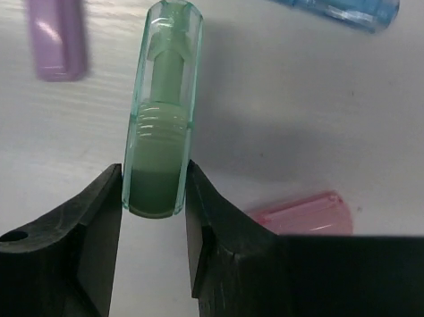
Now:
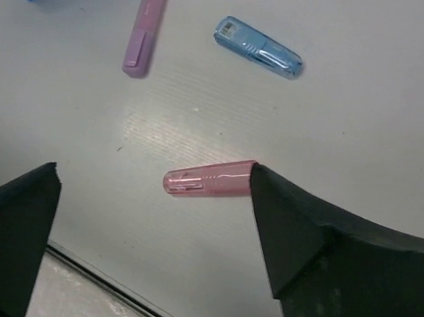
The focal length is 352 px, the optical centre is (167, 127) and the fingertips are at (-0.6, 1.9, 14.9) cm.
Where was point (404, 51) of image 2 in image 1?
out of view
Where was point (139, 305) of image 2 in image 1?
out of view
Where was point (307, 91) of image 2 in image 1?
[406, 51]
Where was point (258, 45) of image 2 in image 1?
out of view
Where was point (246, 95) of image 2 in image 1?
[295, 77]
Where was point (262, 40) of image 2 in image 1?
out of view
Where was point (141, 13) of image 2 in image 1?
out of view
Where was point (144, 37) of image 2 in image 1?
[58, 1]
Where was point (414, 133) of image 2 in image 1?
out of view
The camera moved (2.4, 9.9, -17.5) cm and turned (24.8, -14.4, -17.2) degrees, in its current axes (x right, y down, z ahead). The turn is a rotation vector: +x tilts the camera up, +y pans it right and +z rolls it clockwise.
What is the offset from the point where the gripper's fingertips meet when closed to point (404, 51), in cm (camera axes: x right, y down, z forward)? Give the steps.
Same point in image 1: out of view, so can't triangulate
Depth ≈ 28.0 cm
Right of the camera ≈ 19.2 cm
Down from the camera ≈ -6.2 cm
From the fingertips = (right, down, depth) - fingertips = (19.2, -6.2, 28.0) - (-0.6, 1.9, 14.9) = (19.8, -8.1, 13.1) cm
Between the fingers? no
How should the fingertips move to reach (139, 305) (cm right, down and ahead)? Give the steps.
Same point in image 1: out of view, so can't triangulate
Depth ≈ 29.6 cm
Right of the camera = (x - centre x) · depth / focal length = (139 - 167) · 29.6 / 352 = -2.4 cm
Down from the camera = (y - centre y) · depth / focal length = (305 - 127) · 29.6 / 352 = 15.0 cm
From the fingertips = (right, down, depth) - fingertips = (-2.4, 15.0, 29.6) - (-0.6, 1.9, 14.9) = (-1.8, 13.1, 14.7) cm
Between the fingers? no
